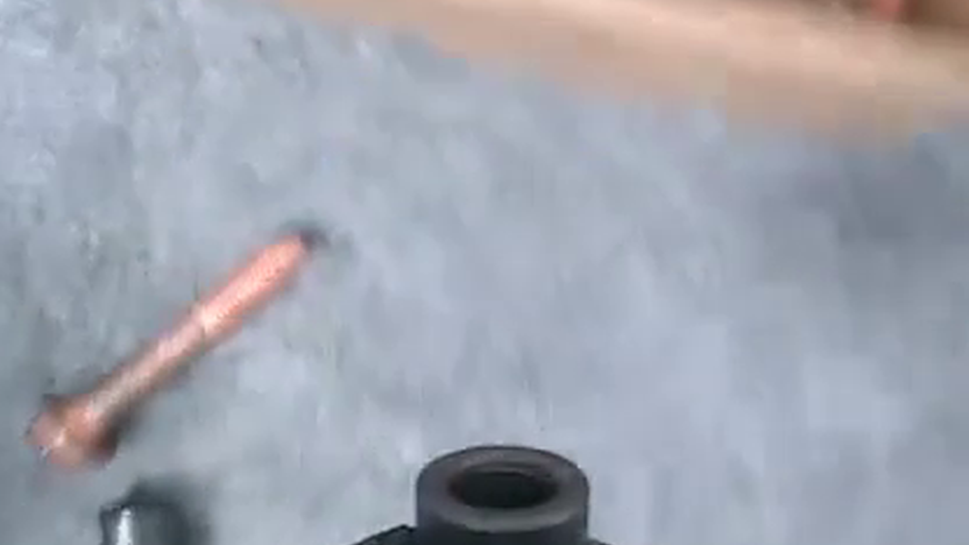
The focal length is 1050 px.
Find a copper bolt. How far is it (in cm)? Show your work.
Pixel: (71, 429)
Edges: (43, 454), (295, 277)
Span in the image = √((295 − 43)² + (454 − 277)²) = 308 px
Real span ≈ 6.5 cm
Distance from the camera = focal length × real span / span in the image = 1050 × 6.5 / 308 = 22.2 cm
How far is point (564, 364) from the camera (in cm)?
24.1
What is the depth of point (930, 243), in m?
0.237
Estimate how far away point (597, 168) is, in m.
0.234
